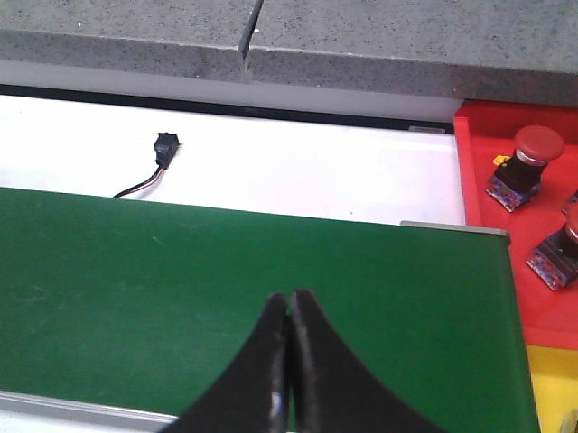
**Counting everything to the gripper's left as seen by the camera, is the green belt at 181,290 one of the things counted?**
yes

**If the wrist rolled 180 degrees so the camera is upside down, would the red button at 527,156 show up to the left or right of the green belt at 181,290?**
left

